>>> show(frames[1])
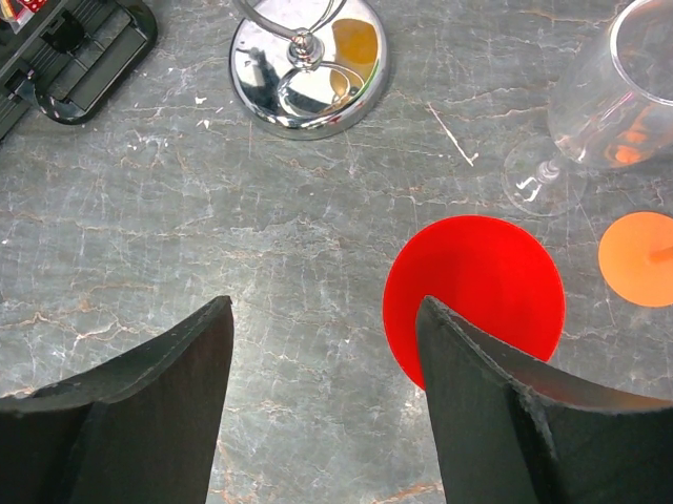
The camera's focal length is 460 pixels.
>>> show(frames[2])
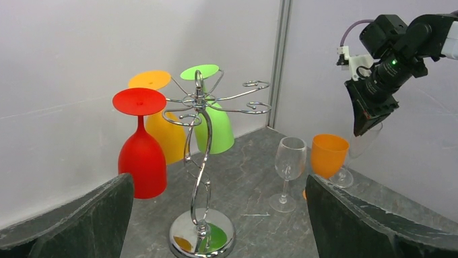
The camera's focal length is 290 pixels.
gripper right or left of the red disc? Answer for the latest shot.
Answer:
Right
